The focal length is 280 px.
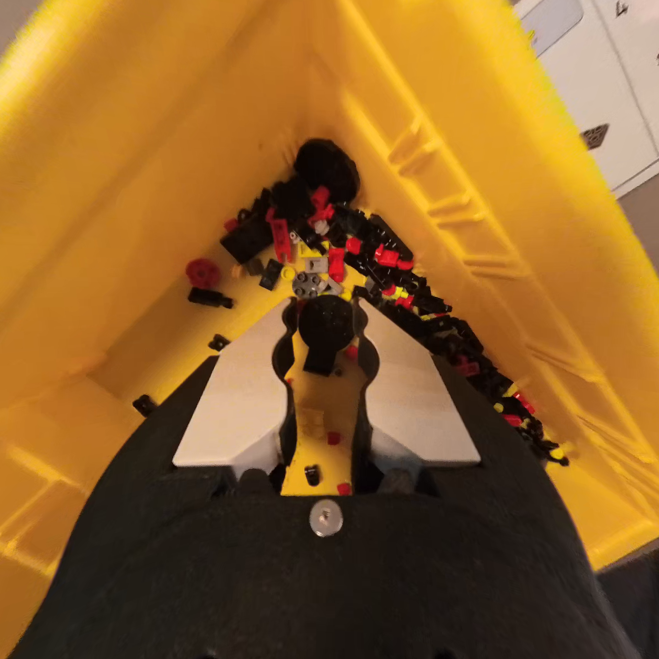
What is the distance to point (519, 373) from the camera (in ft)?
0.47

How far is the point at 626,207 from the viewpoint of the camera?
152mm

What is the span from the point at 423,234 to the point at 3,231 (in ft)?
0.41

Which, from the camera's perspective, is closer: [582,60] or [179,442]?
[179,442]

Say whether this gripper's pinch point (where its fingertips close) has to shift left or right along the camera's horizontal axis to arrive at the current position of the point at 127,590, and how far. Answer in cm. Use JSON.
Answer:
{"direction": "left", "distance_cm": 3.1}

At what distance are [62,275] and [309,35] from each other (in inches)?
3.98

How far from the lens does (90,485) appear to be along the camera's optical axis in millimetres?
131

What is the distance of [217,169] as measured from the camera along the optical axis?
9.8 cm

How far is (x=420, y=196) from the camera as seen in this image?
9.8cm

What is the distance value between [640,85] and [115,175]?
219mm

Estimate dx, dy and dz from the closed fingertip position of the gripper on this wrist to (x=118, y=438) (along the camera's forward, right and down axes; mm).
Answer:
(2, -118, 76)

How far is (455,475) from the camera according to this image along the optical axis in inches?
2.41

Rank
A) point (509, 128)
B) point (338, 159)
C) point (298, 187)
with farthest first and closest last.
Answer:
point (298, 187)
point (338, 159)
point (509, 128)

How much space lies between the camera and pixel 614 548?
153 millimetres

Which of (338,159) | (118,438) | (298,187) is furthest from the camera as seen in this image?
(118,438)

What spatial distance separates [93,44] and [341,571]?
0.316 ft

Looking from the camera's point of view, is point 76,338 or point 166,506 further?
point 76,338

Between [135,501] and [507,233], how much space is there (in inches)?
4.33

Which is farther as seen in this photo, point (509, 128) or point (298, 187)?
point (298, 187)

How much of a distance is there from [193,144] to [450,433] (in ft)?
0.35

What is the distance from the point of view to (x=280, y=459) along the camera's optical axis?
0.07 m

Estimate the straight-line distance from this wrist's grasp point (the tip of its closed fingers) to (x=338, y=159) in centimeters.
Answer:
6.7

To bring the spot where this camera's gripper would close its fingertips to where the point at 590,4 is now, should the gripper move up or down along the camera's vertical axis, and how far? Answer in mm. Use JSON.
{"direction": "up", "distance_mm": 126}

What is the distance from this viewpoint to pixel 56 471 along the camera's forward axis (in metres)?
0.12

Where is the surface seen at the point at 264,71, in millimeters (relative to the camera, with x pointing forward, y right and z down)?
(78, -18, -73)

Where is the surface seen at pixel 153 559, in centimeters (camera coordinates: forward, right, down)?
(4.5, -2.9, 3.7)

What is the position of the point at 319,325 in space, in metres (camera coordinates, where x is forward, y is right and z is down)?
(0.151, -0.006, -0.002)
